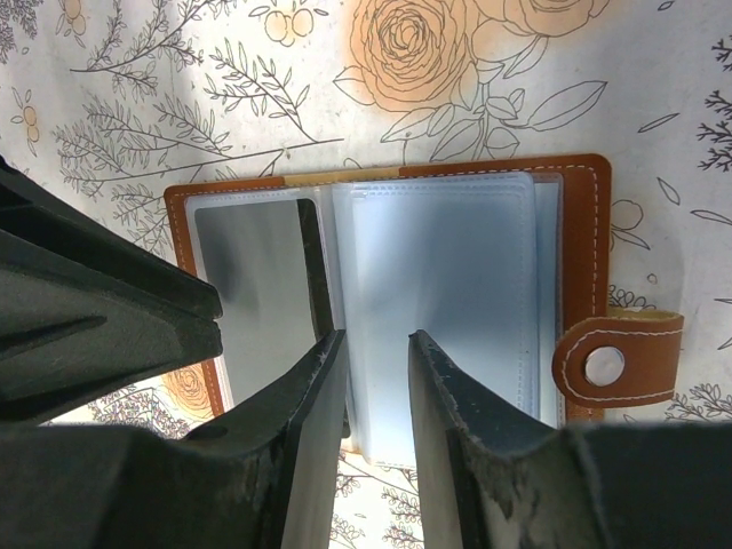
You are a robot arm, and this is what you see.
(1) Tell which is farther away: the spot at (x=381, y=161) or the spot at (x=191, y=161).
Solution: Of the two, the spot at (x=381, y=161) and the spot at (x=191, y=161), the farther is the spot at (x=191, y=161).
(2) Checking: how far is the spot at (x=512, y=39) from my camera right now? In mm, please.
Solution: As far as I can tell, the spot at (x=512, y=39) is 130mm from the camera.
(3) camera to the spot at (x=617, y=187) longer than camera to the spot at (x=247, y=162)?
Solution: no
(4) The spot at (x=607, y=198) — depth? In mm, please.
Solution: The camera's distance to the spot at (x=607, y=198) comes out to 127mm.
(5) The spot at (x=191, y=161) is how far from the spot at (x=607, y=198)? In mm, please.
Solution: The distance separating the spot at (x=607, y=198) and the spot at (x=191, y=161) is roughly 149mm.
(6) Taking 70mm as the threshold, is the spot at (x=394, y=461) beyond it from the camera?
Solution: yes
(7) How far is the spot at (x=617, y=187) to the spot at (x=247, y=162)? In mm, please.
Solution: As the crow flies, the spot at (x=617, y=187) to the spot at (x=247, y=162) is 123mm.
